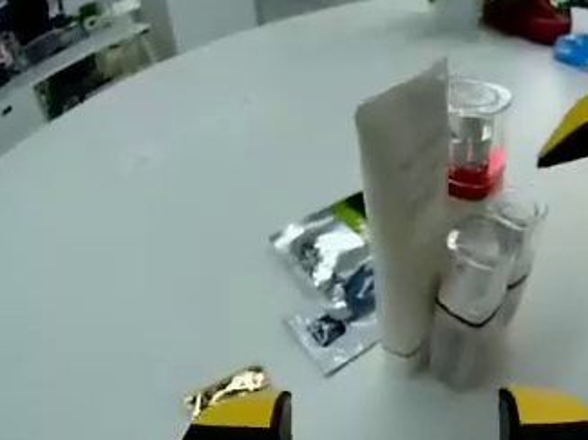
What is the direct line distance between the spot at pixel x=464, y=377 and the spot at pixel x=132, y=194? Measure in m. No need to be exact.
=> 0.43
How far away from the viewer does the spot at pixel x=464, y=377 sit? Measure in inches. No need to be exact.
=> 8
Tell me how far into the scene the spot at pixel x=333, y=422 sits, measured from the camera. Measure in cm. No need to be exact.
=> 22
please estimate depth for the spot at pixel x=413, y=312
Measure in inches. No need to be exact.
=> 7
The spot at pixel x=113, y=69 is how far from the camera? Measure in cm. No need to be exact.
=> 302
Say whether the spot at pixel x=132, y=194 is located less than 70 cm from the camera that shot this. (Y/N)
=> Y
